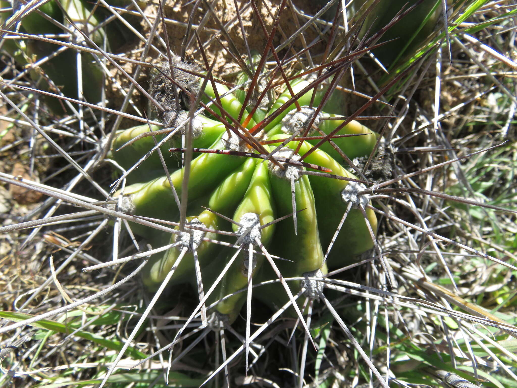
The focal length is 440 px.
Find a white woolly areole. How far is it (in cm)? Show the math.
Pixel: (300, 120)
Edge pixels: (282, 126), (321, 114)
Apparent size = sqrt((321 - 282)^2 + (126 - 114)^2) = 41 px
Real size ≈ 1.3 cm
Depth = focal length * real size / apparent size = 440 * 1.3 / 41 = 14.0 cm
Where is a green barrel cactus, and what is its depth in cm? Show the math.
Pixel: (249, 193)
Edge pixels: (112, 150), (375, 231)
Apparent size = sqrt((375 - 112)^2 + (231 - 150)^2) = 275 px
Real size ≈ 8.8 cm
Depth = focal length * real size / apparent size = 440 * 8.8 / 275 = 14.1 cm
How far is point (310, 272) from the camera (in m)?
0.143
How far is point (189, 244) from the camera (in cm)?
13.4
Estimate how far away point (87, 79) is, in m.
0.179
